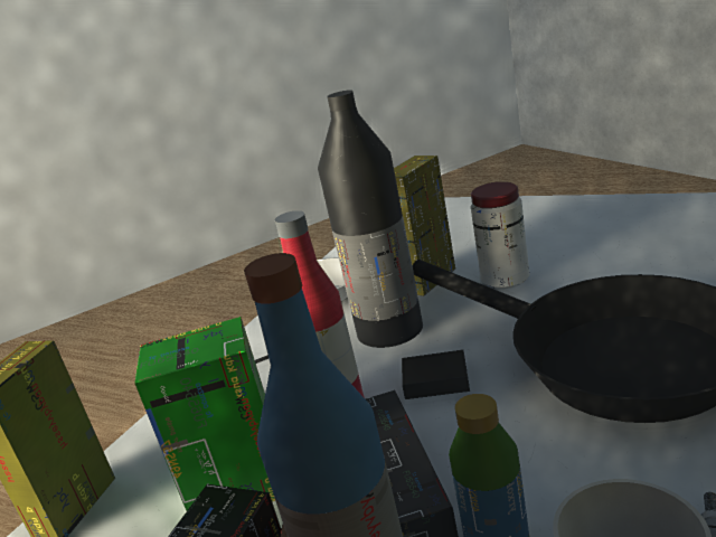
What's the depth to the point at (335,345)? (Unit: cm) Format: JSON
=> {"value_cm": 70.3}
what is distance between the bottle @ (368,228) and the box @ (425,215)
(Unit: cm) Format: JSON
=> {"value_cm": 17.1}
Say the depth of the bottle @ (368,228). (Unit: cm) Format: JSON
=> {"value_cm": 79.1}
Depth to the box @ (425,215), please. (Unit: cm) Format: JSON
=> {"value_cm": 93.9}
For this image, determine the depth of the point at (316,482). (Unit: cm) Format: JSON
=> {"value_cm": 40.3}
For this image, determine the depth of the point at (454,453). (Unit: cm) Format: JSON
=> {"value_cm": 50.5}
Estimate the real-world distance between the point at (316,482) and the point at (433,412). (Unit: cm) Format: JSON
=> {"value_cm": 33.8}
